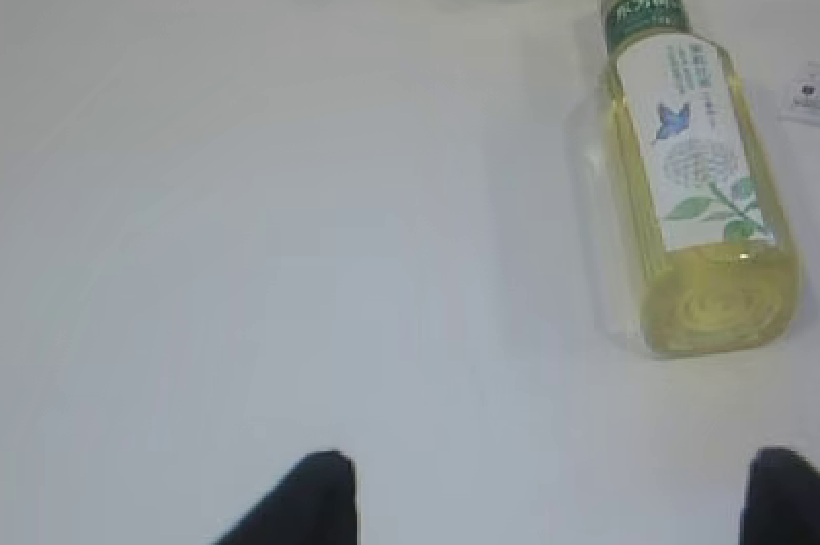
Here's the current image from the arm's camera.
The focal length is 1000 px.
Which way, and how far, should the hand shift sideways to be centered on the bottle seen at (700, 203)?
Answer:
61 millimetres to the right
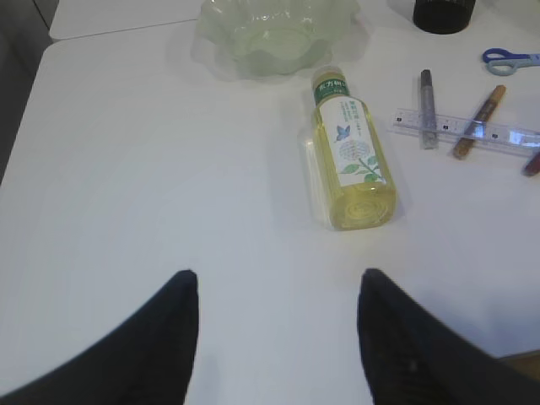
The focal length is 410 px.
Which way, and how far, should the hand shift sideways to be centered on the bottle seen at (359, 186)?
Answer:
75 millimetres to the right
